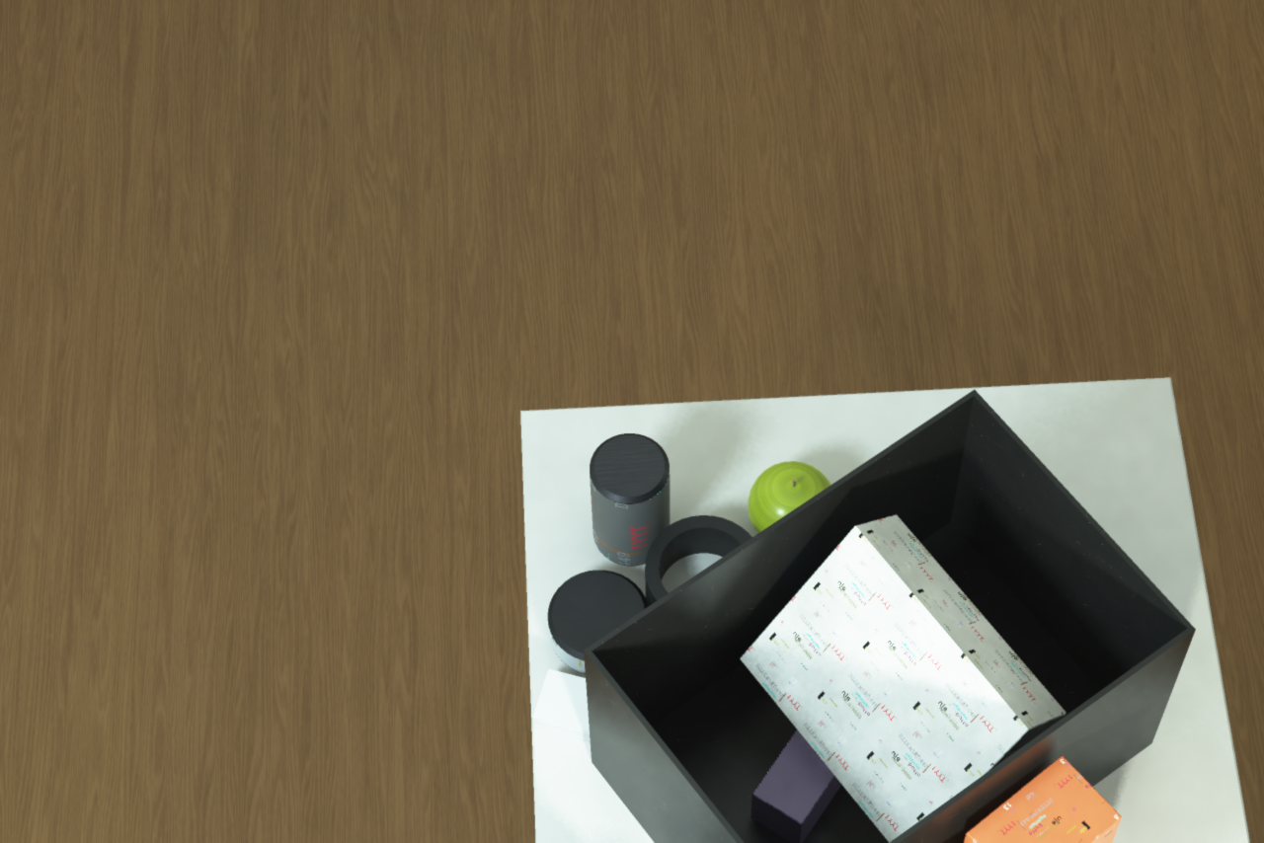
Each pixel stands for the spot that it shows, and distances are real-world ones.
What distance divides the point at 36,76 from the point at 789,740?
170.8cm

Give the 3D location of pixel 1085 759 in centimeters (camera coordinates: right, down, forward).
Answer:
(35.6, 26.5, 216.0)

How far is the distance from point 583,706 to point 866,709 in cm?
25.3

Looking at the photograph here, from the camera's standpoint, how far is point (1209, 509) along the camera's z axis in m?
3.170

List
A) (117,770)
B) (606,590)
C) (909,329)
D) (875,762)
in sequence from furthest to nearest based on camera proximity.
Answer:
(909,329) → (117,770) → (606,590) → (875,762)

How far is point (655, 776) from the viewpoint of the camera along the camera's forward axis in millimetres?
2097

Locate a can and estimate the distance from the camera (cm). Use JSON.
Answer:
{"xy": [629, 497], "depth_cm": 224.5}

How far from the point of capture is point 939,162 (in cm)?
341.3

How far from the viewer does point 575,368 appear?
3.275 metres

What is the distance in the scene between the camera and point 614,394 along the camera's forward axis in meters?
3.257

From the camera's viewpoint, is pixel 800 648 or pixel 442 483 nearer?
pixel 800 648

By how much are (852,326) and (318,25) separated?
808 mm

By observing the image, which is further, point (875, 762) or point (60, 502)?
point (60, 502)

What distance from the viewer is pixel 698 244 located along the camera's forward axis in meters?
3.359

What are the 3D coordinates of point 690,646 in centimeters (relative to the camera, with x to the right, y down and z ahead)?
(4.7, 17.9, 219.3)

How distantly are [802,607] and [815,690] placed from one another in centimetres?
6.6

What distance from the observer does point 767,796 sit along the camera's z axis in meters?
2.187

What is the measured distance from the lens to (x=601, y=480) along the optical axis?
225.3 centimetres
